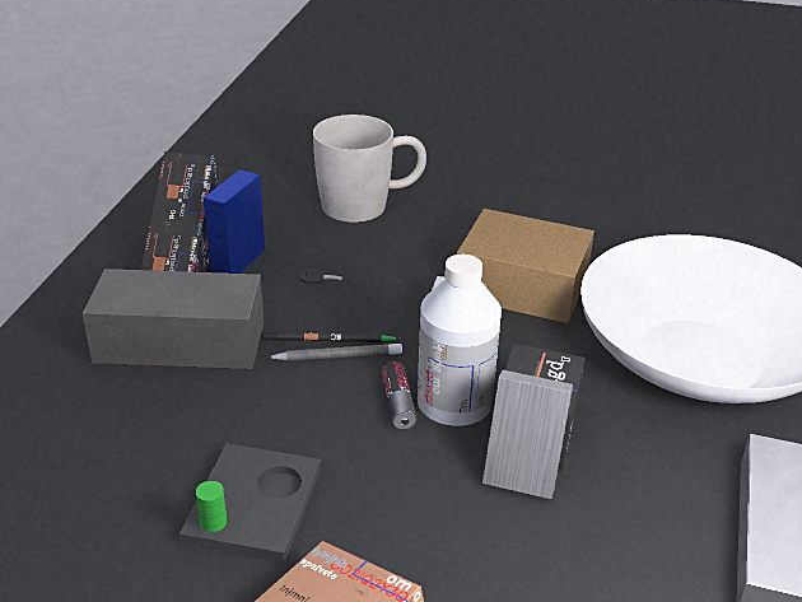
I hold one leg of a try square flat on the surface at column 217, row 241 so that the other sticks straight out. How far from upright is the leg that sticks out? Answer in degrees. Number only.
90
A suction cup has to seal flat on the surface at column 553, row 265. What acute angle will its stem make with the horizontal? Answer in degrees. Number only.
89
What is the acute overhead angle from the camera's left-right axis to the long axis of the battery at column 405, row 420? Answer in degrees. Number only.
81
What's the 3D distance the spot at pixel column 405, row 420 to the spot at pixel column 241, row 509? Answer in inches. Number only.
6.4
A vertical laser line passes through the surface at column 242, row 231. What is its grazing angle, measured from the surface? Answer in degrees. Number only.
0
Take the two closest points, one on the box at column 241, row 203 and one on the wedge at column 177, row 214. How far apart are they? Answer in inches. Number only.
0.3
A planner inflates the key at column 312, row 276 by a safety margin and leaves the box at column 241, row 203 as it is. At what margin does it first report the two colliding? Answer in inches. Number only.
2.3
